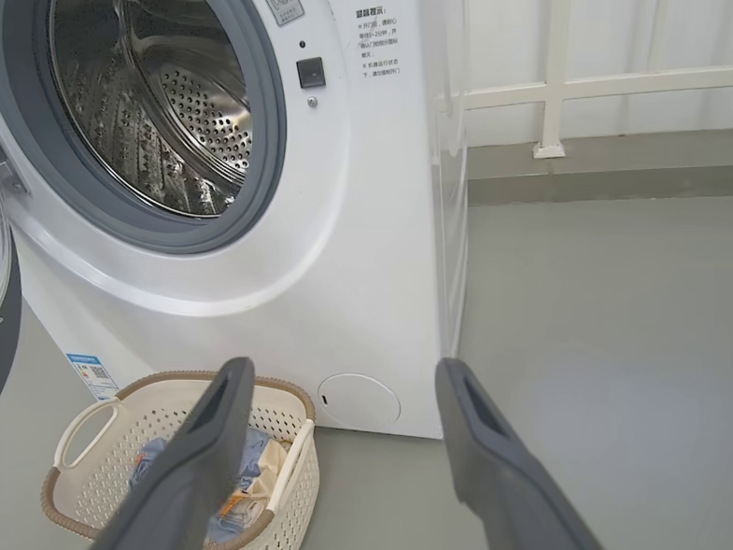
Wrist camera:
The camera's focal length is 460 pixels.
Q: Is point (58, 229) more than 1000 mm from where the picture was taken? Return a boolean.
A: False
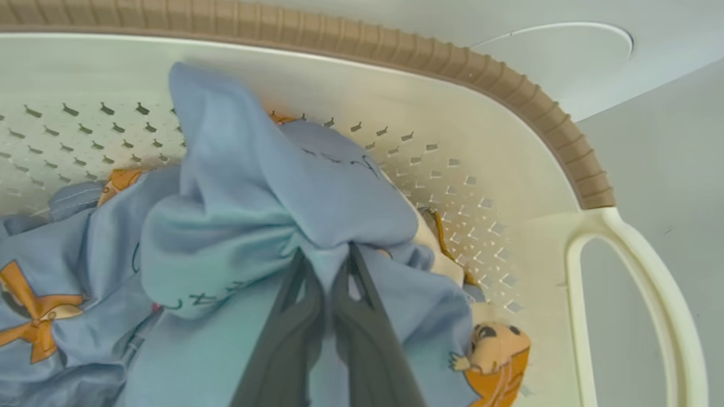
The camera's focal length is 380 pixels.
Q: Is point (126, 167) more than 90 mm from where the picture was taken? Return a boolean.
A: True
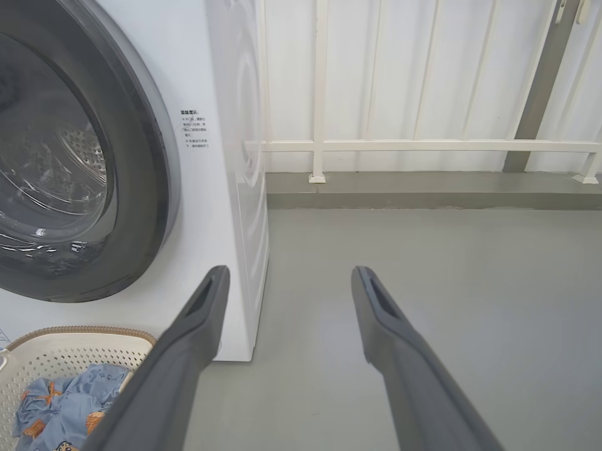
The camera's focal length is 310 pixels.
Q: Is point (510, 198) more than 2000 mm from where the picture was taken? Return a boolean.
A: False
